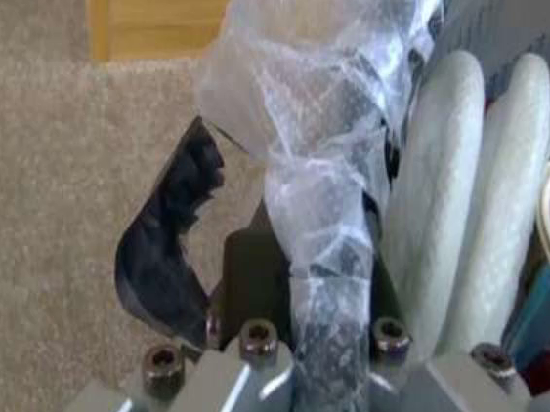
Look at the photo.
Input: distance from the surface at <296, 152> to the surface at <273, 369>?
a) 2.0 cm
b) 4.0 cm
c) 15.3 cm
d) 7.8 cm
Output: b
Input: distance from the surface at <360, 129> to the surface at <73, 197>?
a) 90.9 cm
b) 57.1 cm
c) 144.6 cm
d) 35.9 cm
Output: d
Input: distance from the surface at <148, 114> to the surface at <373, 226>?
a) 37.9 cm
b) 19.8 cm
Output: a
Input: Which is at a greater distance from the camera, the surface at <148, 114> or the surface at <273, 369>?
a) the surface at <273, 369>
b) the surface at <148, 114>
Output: b
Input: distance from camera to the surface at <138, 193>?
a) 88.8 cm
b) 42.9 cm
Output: b
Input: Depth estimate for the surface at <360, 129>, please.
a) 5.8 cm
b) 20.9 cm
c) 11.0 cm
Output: c
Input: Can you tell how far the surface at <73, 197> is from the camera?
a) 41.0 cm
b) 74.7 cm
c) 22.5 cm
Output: a
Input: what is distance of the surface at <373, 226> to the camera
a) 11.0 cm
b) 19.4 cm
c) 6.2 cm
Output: a
